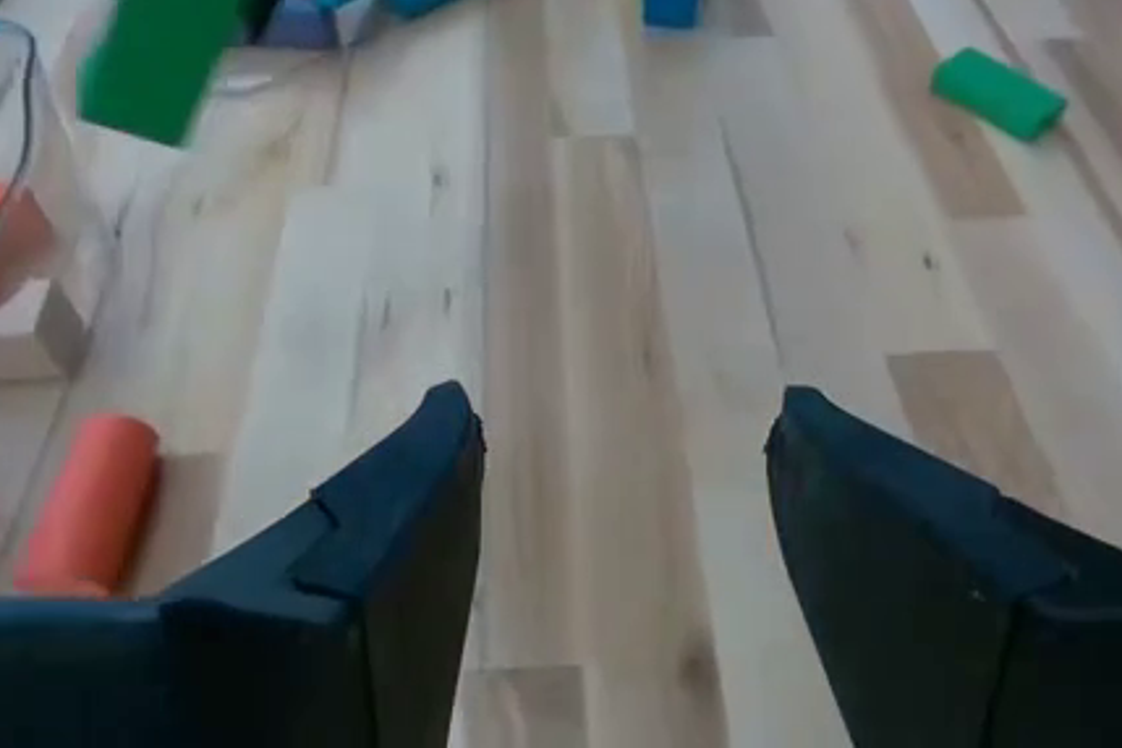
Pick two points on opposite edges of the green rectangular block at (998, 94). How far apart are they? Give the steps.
Real size ≈ 6.2 cm
Edge pixels: (942, 63), (1052, 123)
Apparent size = √((1052 - 942)² + (123 - 63)²) = 125 px
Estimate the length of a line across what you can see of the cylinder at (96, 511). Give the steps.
Real size ≈ 3.2 cm
Edge pixels: (48, 494), (139, 526)
Apparent size = √((139 - 48)² + (526 - 494)²) = 96 px
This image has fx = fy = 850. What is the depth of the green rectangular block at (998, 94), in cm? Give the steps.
Distance = focal length × real size / apparent size = 850 × 6.2 / 125 = 42.2 cm
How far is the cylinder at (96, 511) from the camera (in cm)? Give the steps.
Distance = focal length × real size / apparent size = 850 × 3.2 / 96 = 28.3 cm
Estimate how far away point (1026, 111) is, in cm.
42.0
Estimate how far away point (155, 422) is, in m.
0.337
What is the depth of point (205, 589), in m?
0.059
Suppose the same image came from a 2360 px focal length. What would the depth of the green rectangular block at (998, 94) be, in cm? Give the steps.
Distance = focal length × real size / apparent size = 2360 × 6.2 / 125 = 117.1 cm
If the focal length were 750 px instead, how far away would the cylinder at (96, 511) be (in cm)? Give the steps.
Distance = focal length × real size / apparent size = 750 × 3.2 / 96 = 25.0 cm
